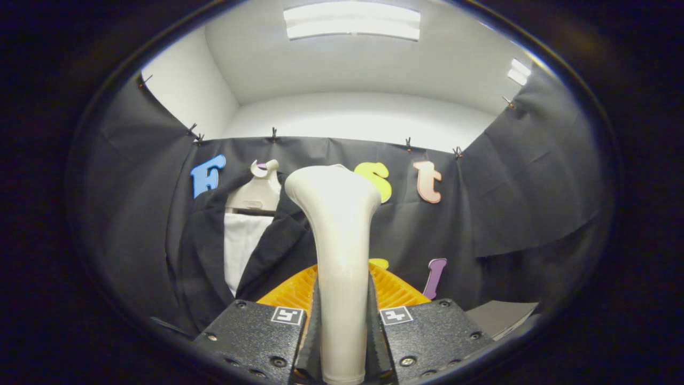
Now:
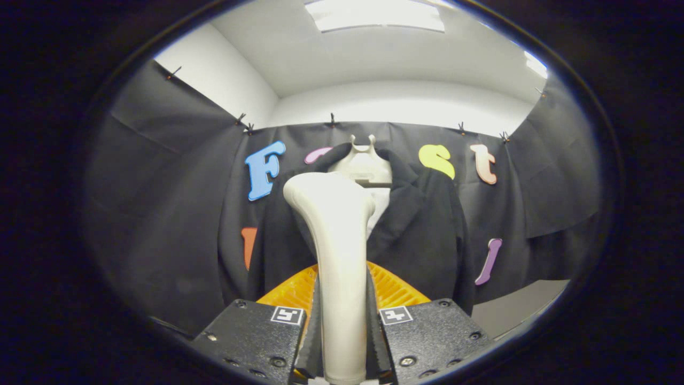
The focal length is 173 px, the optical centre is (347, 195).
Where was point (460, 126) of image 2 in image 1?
[407, 141]
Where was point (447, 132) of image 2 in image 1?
[390, 149]
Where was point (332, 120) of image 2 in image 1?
[274, 134]
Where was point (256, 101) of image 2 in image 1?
[214, 110]
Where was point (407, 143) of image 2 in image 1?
[344, 161]
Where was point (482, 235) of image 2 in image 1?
[421, 256]
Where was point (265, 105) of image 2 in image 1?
[223, 113]
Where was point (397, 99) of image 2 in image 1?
[349, 113]
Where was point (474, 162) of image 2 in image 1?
[416, 180]
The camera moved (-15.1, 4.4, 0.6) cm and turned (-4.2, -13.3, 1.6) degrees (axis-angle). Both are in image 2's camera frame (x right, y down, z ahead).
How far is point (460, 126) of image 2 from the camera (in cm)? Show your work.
Match in image 1: (407, 141)
Lens distortion: too large to triangulate
Estimated depth ≈ 85.0 cm
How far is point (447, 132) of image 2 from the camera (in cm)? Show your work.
Match in image 1: (390, 149)
Lens distortion: too large to triangulate
Estimated depth ≈ 84.9 cm
